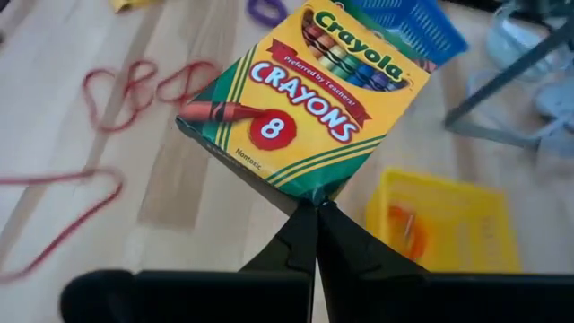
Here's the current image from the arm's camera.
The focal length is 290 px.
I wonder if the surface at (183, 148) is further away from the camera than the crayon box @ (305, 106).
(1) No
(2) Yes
(2)
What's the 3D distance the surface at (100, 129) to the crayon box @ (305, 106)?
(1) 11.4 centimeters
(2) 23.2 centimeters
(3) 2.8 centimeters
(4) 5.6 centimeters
(2)
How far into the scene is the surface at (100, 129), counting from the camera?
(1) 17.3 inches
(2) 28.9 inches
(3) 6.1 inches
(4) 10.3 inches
(4)
